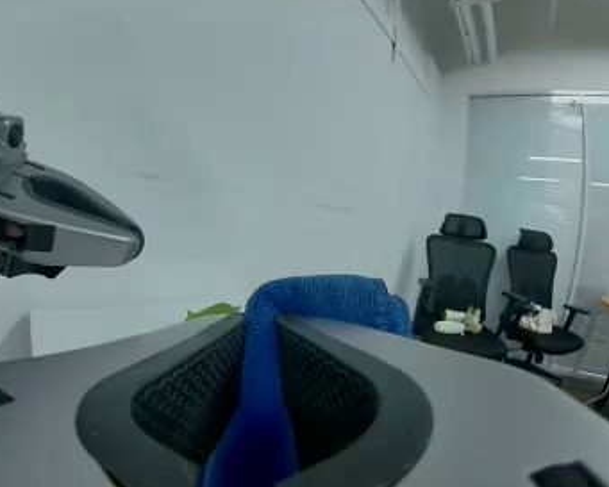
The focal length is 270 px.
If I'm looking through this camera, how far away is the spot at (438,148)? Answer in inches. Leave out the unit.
97.5
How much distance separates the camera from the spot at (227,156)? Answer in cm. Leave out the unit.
69.4
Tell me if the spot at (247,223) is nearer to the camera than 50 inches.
yes
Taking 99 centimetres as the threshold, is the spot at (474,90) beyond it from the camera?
yes
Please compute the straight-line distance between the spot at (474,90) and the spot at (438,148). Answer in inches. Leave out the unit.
27.9
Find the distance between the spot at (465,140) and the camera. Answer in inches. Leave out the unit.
91.5
